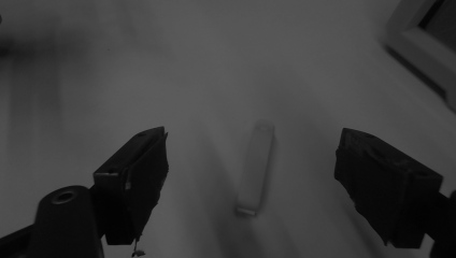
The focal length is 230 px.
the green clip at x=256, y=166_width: 0.014 meters.
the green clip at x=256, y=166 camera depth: 0.146 meters.
